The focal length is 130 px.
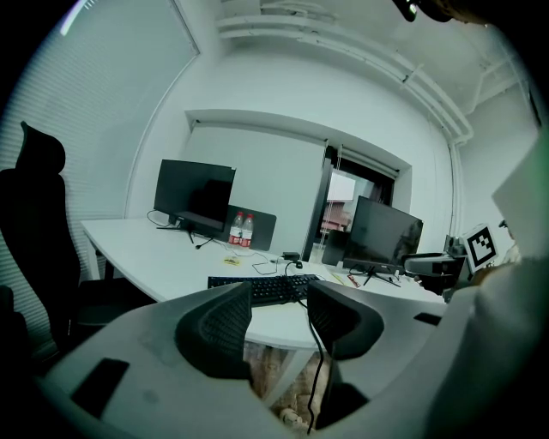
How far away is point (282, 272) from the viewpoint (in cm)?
57.0

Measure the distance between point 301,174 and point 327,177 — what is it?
25.7 cm

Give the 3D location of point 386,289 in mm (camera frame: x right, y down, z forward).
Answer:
(598, 387, 527)

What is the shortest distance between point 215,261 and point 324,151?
1.104 meters

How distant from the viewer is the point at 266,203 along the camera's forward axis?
0.981 metres

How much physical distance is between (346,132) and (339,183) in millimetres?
464

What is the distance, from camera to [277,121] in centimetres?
88.5

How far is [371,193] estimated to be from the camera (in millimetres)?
1189

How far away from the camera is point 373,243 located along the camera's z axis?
616 millimetres

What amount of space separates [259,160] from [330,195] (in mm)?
695

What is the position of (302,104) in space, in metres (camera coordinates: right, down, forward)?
(0.204, -0.909, 0.818)

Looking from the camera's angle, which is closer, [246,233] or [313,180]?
[246,233]

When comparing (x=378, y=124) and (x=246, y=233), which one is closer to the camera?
(x=246, y=233)

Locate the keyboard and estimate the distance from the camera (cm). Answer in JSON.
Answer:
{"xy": [258, 289], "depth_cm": 36.3}

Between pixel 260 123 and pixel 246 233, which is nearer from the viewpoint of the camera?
pixel 246 233

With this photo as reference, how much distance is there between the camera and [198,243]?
0.639m

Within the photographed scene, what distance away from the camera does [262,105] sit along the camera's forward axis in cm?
81.7

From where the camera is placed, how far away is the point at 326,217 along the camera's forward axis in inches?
43.99
